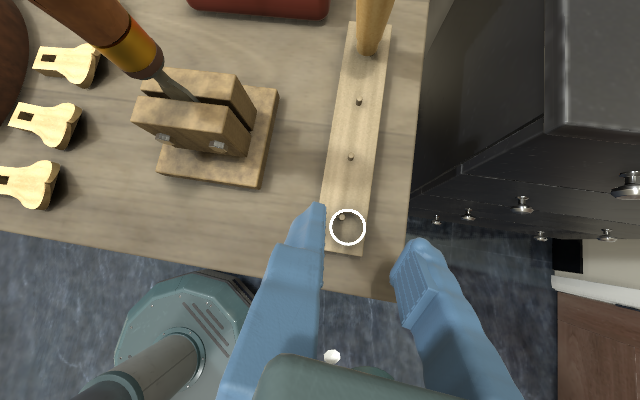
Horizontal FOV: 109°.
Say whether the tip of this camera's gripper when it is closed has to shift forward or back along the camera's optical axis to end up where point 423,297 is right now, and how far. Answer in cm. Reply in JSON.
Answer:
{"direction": "back", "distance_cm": 4.4}

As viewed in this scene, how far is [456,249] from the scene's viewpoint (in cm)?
96.0

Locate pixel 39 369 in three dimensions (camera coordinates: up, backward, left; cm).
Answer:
(-72.2, -97.3, 119.5)

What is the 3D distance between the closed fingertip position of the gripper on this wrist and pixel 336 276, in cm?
7.5

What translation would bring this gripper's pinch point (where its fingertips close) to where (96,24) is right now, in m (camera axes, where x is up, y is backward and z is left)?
(0.094, 0.050, 0.098)

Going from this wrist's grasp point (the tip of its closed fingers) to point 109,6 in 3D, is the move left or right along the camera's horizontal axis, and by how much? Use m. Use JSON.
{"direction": "left", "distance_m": 0.093}

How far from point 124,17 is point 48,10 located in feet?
0.084

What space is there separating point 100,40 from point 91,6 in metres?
0.015

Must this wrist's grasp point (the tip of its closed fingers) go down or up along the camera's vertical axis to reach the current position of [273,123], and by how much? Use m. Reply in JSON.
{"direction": "up", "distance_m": 0.093}

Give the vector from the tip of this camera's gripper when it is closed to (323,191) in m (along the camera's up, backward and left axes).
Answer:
(0.025, -0.054, -0.003)

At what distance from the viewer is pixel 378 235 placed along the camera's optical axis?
8.14 inches

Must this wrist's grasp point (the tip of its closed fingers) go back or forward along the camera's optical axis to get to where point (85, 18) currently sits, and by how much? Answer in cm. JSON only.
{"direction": "back", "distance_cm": 5.3}

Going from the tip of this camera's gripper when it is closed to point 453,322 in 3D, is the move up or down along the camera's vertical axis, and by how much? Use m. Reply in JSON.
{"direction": "down", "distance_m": 0.031}

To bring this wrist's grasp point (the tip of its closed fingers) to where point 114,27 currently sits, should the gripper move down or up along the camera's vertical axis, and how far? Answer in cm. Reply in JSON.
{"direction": "up", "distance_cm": 9.7}

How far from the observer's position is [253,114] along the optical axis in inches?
8.27

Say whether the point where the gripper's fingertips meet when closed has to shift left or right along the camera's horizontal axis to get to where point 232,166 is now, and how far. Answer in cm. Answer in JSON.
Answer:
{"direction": "left", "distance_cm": 8.1}

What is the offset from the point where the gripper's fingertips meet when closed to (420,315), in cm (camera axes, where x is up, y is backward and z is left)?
(-3.8, 4.0, -4.8)

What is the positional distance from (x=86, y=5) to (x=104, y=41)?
0.62 inches

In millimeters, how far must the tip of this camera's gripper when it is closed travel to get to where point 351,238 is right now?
56

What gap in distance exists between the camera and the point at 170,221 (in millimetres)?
220
